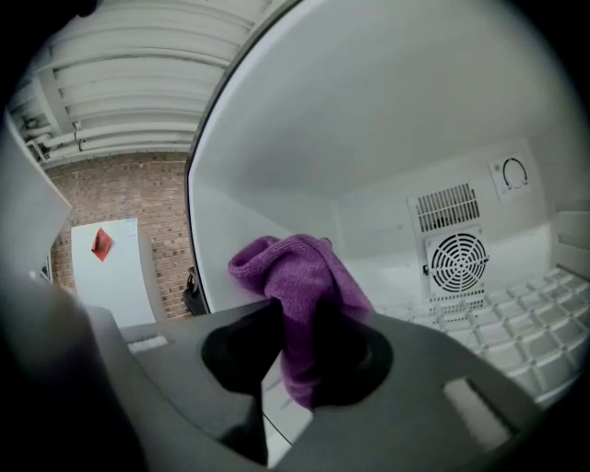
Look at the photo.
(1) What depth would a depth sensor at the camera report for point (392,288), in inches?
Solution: About 7.1 inches
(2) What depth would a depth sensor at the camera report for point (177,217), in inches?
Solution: About 44.2 inches
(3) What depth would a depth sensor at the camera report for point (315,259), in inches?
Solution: About 3.6 inches
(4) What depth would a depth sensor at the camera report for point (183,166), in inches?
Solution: About 47.5 inches
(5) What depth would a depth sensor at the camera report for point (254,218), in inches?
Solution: About 4.8 inches
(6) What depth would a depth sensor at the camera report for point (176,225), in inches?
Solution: About 43.7 inches
